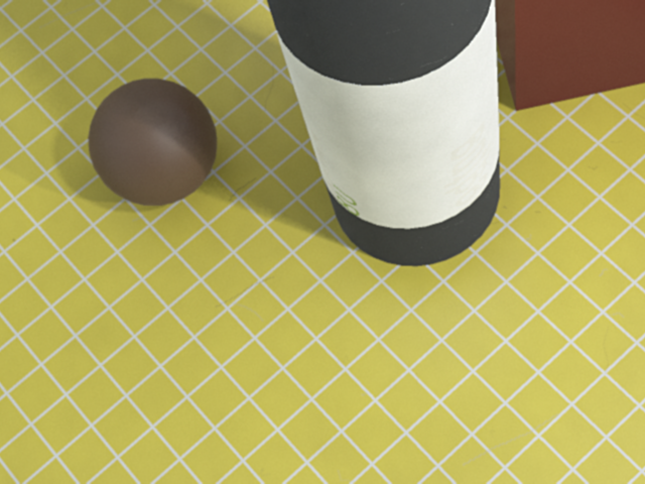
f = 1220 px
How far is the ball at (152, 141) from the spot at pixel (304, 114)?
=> 3.5 inches
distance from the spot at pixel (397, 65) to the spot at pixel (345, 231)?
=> 6.4 inches
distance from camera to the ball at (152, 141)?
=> 20.3 inches
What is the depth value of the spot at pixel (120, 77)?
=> 23.4 inches
